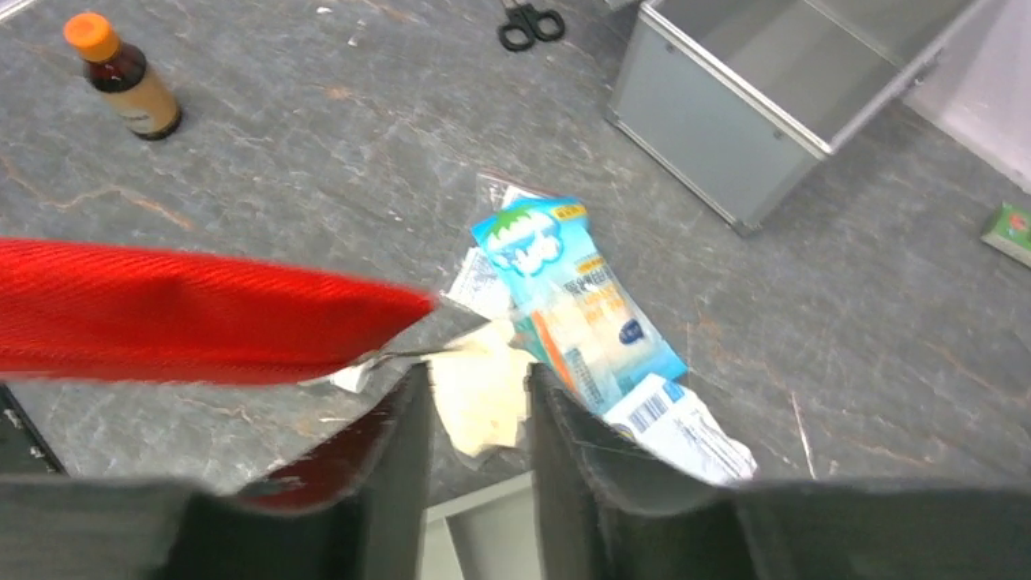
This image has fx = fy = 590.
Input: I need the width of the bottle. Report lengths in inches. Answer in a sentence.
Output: The width of the bottle is 1.6 inches.
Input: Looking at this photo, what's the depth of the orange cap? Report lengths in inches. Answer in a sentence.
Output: Relative to the camera, the orange cap sits at a depth of 15.8 inches.
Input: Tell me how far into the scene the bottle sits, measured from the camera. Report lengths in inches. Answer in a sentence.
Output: By my estimate, the bottle is 16.7 inches from the camera.
